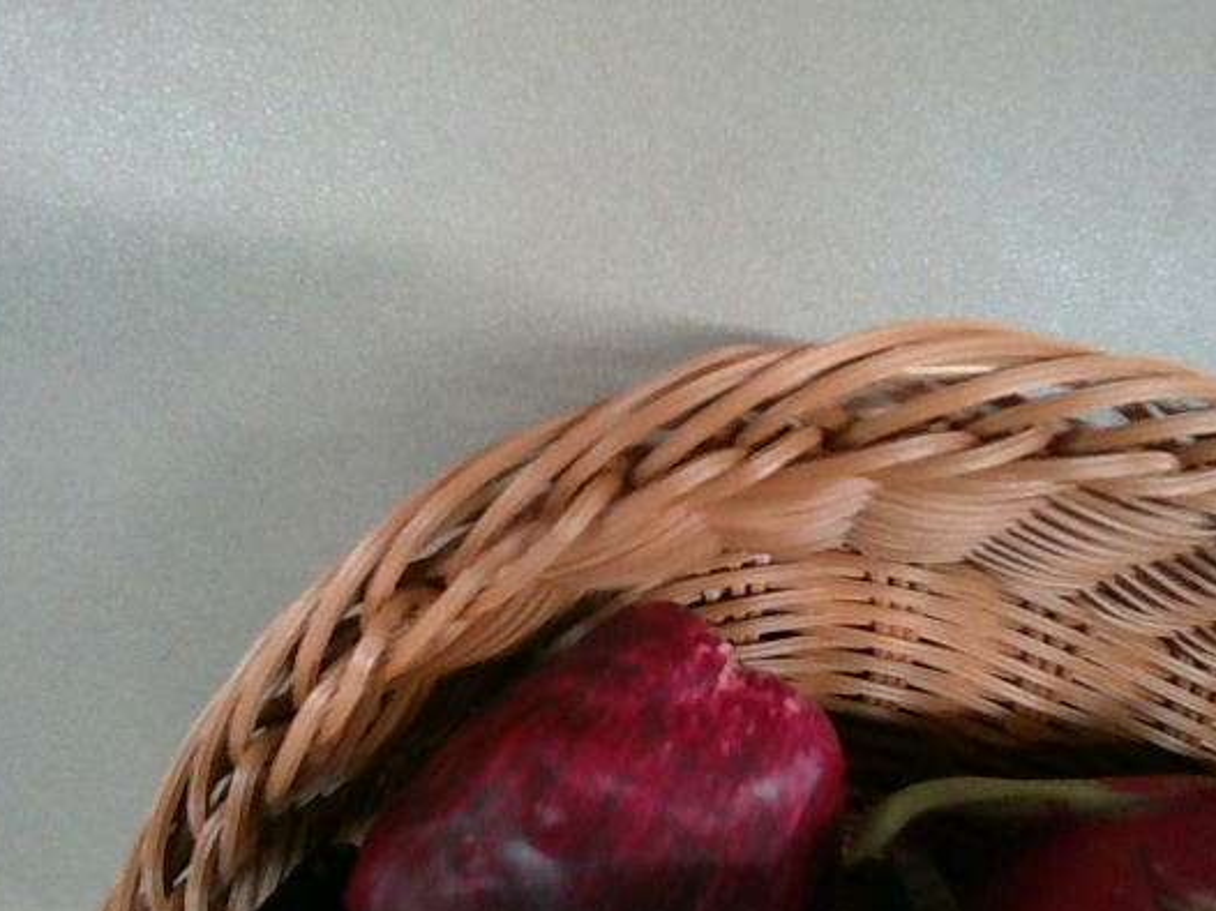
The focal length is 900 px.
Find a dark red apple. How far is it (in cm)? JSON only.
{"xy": [601, 875], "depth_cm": 11.9}
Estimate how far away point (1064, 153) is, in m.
0.159
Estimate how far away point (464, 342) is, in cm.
16.4
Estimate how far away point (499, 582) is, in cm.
10.9
